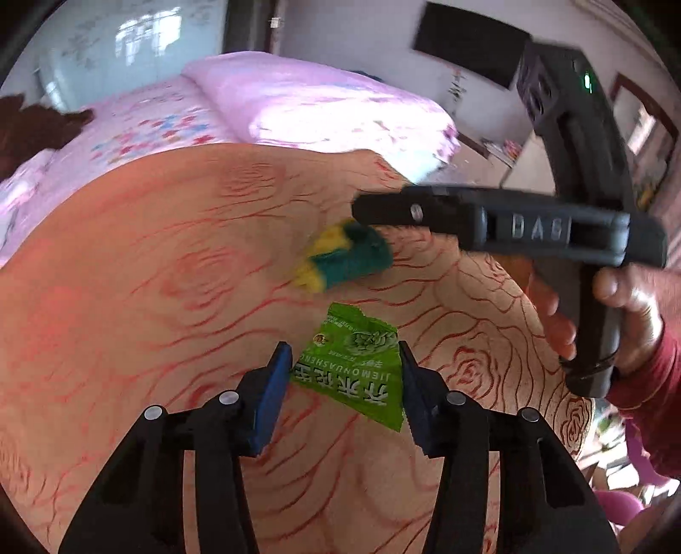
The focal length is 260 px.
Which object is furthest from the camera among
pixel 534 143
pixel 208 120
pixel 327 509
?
pixel 534 143

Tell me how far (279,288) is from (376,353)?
80 millimetres

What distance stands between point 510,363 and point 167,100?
140.1cm

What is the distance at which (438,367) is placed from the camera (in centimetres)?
15.6

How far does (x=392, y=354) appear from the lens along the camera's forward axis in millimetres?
113

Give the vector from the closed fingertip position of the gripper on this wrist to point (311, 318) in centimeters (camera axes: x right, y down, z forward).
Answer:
(-1.7, -1.4, 2.7)

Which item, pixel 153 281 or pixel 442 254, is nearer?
pixel 153 281

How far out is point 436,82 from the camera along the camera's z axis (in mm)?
1543

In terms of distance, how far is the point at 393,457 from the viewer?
0.116 metres

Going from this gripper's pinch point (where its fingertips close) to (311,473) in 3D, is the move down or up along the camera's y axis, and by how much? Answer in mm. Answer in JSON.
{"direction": "down", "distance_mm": 58}

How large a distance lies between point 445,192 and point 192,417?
12.3 centimetres

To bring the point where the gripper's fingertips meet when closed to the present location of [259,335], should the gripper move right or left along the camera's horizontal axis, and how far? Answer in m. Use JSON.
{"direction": "left", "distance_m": 0.046}

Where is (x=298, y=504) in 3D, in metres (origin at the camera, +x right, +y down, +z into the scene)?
(-0.020, 0.106, 0.093)

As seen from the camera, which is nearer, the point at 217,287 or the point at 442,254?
the point at 217,287

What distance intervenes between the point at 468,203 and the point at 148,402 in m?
0.172

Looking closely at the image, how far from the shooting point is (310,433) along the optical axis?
117 millimetres

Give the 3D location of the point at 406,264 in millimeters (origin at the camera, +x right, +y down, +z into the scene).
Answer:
(53, -15, 204)

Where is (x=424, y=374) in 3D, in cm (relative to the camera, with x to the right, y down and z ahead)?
(3.1, 3.3, 8.8)

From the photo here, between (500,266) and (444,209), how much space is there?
0.597 ft

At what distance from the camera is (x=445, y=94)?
1553mm

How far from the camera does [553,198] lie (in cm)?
6.7

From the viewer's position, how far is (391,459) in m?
0.115

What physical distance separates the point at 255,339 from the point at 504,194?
139mm

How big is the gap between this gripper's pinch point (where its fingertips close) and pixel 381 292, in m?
0.065

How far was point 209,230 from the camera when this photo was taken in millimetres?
181

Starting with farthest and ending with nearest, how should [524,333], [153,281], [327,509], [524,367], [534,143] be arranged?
[534,143], [524,333], [524,367], [153,281], [327,509]

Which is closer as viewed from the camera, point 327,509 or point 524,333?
point 327,509
